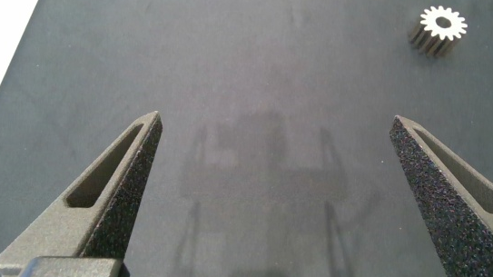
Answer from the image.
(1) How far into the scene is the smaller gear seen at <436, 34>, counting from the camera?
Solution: About 27.0 cm.
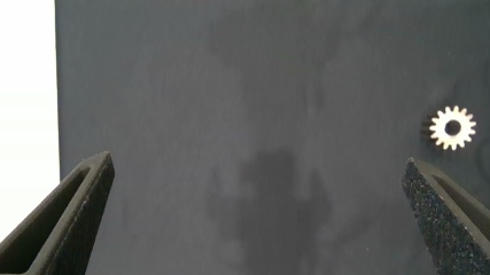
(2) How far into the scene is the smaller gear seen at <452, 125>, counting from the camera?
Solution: About 36.9 cm.
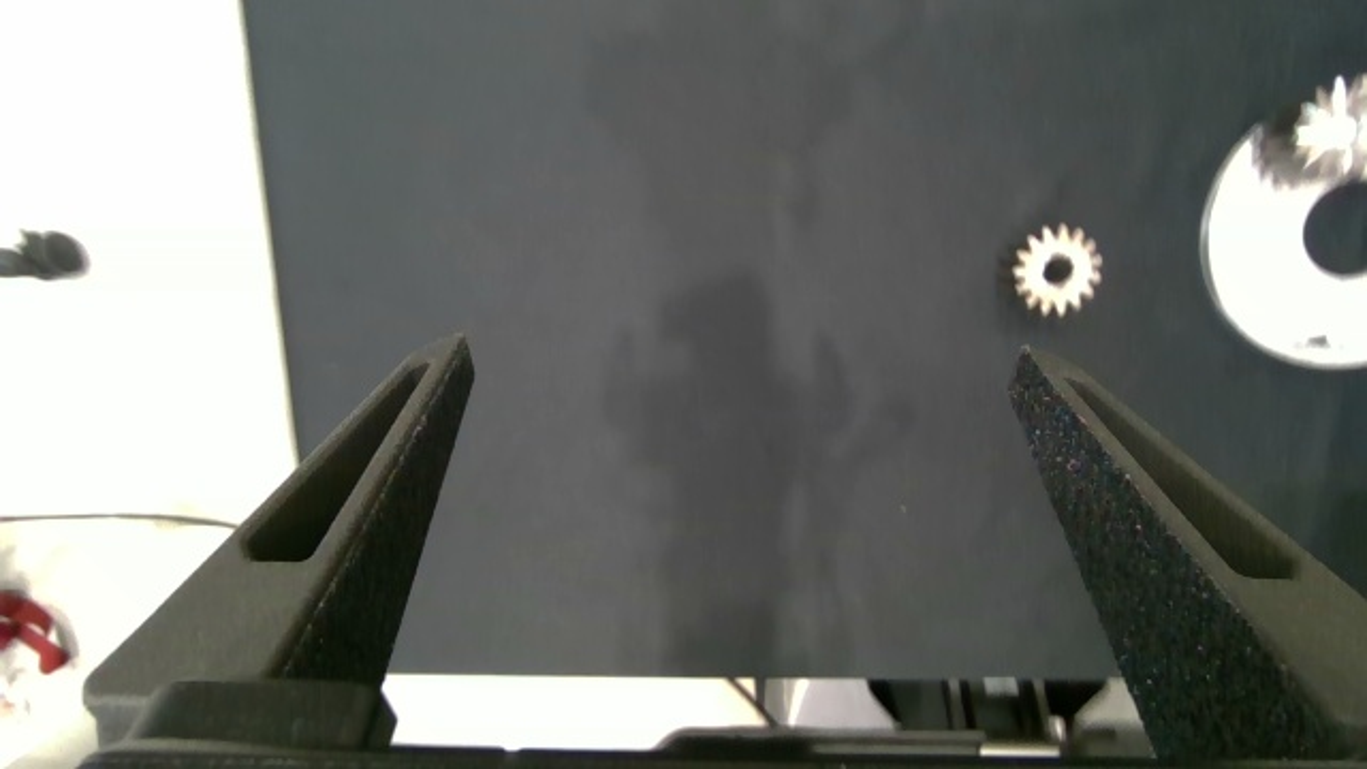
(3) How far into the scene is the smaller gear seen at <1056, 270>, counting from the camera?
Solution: About 35.3 cm.
